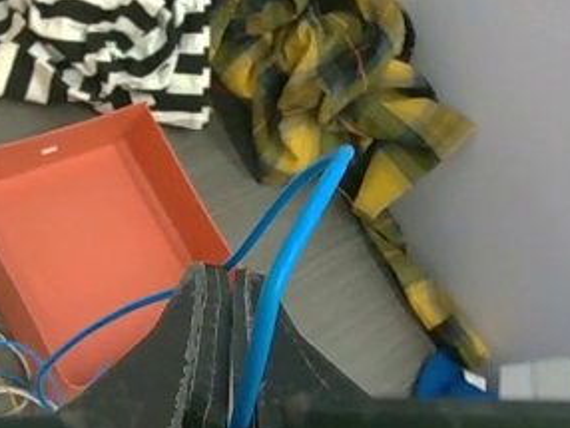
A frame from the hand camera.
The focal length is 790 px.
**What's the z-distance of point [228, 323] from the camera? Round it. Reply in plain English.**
Point [228, 323] is at a depth of 4 in.

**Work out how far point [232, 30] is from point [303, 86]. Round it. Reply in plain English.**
distance from point [232, 30] to point [303, 86] is roughly 4 in

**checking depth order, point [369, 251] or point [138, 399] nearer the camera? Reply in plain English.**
Of the two, point [369, 251] and point [138, 399], the one nearest the camera is point [138, 399].

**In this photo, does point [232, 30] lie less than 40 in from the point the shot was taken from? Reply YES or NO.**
YES.

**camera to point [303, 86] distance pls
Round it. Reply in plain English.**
Measured from the camera, point [303, 86] is 28 in away.

